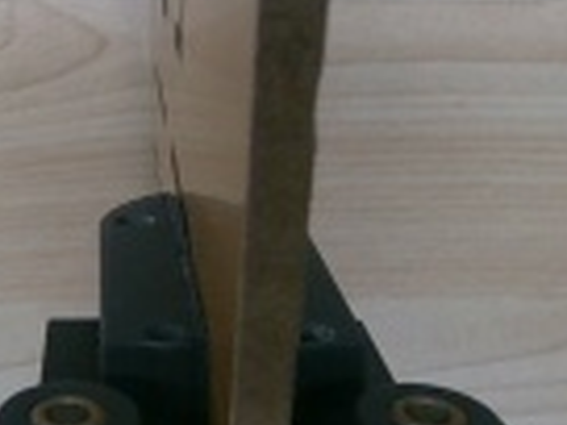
Query: distance camera pixel (x=364, y=360)
A rough figure will do. Reply in plain English.
Result: It's about 0.08 m away.
Query: Tell me the distance between the camera and pixel (x=148, y=406). A rough figure will do. Reply in plain English.
Result: Depth: 0.08 m.
Query: Say how far pixel (x=485, y=206) is from pixel (x=122, y=189). A rough figure will do. Reply in plain English.
Result: ~0.08 m
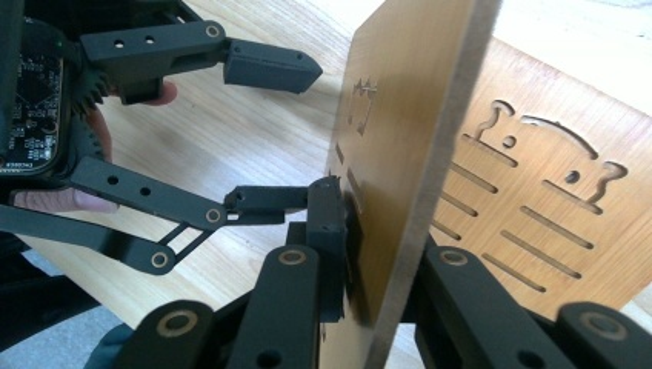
Query: distance camera pixel (x=271, y=56)
A rough figure will do. Reply in plain English.
Result: It's about 0.14 m away.
Query: Tell me the distance between the camera and pixel (x=179, y=17). A rough figure will do. Reply in plain English.
Result: Depth: 0.14 m.
Query: Say how far pixel (x=231, y=259) is from pixel (x=179, y=17). A rough figure will do. Reply in plain English.
Result: ~0.15 m
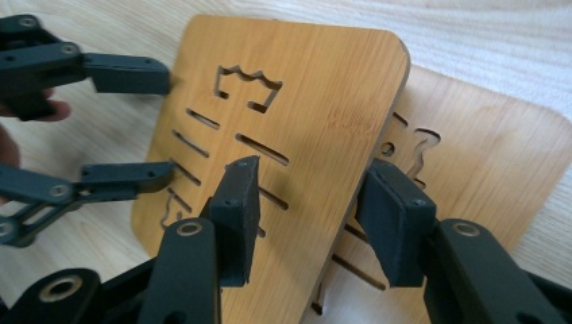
Query: distance camera pixel (x=517, y=145)
A rough figure will do. Reply in plain English.
Result: It's about 0.10 m away.
Query: Tell me the distance between the camera and pixel (x=335, y=164). A rough figure will do. Reply in plain English.
Result: Depth: 0.09 m.
Query: Say how far pixel (x=335, y=164) is from pixel (x=517, y=145). A rough figure will do. Reply in plain English.
Result: ~0.07 m
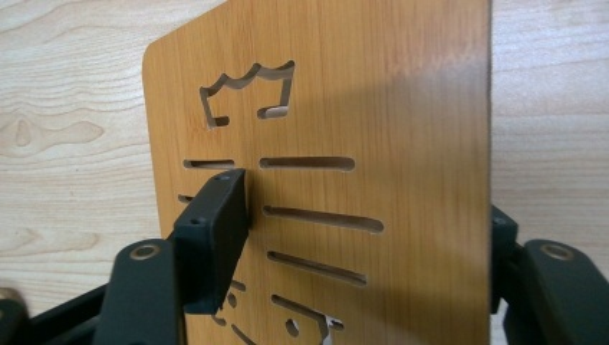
Query: distance camera pixel (x=76, y=85)
A rough figure will do. Reply in plain English.
Result: It's about 0.16 m away.
Query: Tell me the distance between the camera and pixel (x=494, y=107). A rough figure will do. Reply in plain English.
Result: Depth: 0.11 m.
Query: Say how far pixel (x=517, y=105) is from pixel (x=95, y=174). A rough figure will do. Reply in plain English.
Result: ~0.19 m
